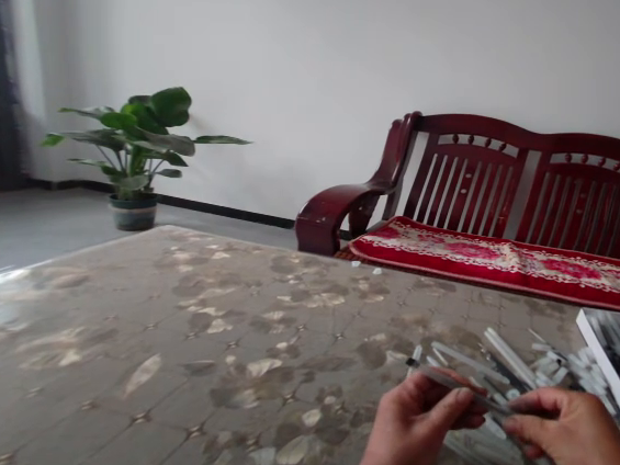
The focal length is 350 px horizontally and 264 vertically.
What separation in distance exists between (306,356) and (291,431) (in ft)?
0.365

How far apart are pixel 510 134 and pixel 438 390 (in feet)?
4.242

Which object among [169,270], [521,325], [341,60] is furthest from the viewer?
[341,60]

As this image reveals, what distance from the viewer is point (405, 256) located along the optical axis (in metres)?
1.042

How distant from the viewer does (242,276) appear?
73.8 cm

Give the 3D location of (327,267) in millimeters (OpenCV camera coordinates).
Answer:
(37, 92, 761)

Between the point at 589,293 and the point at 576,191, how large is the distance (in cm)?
63.2

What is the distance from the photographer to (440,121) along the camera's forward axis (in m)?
1.292

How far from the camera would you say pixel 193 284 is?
71.8 cm

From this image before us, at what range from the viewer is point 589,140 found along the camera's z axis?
3.489 feet

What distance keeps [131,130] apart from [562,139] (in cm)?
176.7

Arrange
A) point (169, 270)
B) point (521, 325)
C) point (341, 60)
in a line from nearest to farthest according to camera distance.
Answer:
point (521, 325) < point (169, 270) < point (341, 60)

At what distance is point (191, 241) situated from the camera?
0.893 metres

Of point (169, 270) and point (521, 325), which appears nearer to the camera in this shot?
point (521, 325)

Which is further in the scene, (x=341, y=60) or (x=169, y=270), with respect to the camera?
(x=341, y=60)

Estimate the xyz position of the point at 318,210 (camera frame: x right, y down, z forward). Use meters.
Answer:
(0.024, -0.083, 1.072)

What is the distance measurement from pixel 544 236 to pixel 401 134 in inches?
33.09

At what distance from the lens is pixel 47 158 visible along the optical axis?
2.709 m

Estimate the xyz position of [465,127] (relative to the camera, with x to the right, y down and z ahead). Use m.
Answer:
(0.588, -0.564, 1.263)

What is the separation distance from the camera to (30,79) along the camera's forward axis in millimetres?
2321

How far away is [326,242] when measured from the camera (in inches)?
42.64

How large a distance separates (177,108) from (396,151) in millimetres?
979
